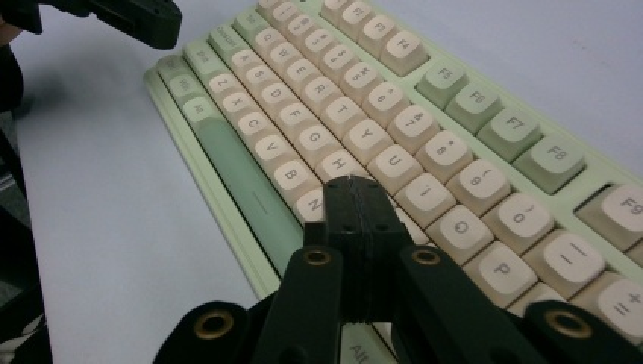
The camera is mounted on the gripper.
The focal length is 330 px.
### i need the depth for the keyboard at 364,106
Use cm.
16.0cm

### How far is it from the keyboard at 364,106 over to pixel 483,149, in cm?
5.6cm

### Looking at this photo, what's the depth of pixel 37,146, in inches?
8.8in

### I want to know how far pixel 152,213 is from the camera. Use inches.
7.2in

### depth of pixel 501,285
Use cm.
11.0cm

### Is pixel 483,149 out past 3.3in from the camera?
yes

